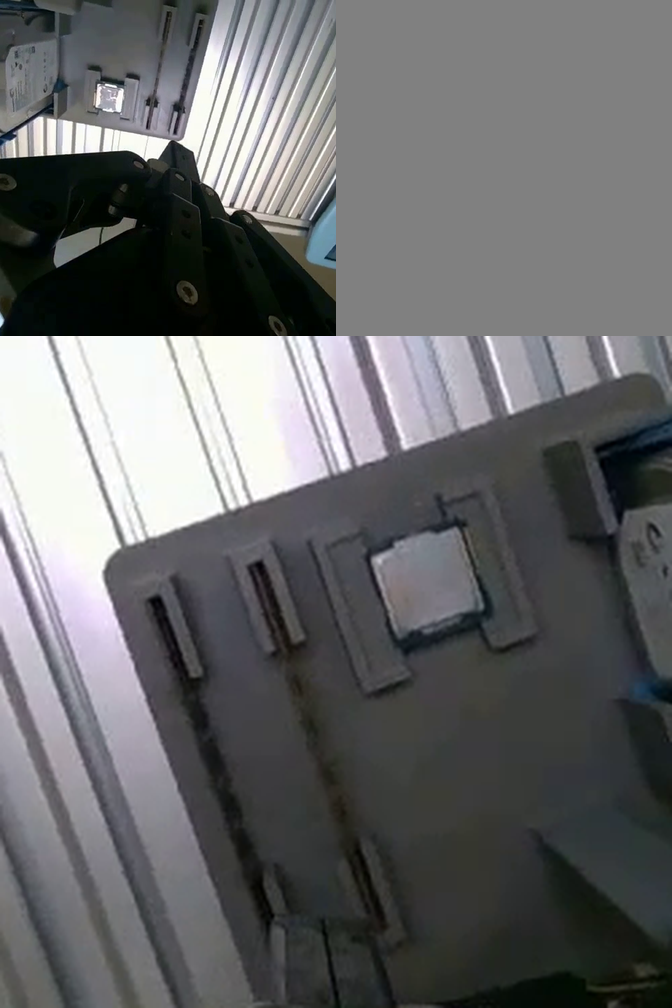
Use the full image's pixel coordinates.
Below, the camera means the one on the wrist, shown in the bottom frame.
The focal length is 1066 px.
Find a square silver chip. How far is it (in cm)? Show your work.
Position in the image: (423, 582)
Edges: (413, 536), (442, 628)
Size in pixels = √((442 − 413)² + (628 − 536)²) = 96 px
True size ≈ 3.3 cm
Depth = focal length × true size ÷ size in pixels = 1066 × 3.3 ÷ 96 = 36.6 cm
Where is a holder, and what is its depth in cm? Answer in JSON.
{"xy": [458, 791], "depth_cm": 37.9}
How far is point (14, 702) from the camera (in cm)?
38.3
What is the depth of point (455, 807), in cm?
38.0
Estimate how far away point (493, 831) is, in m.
0.381
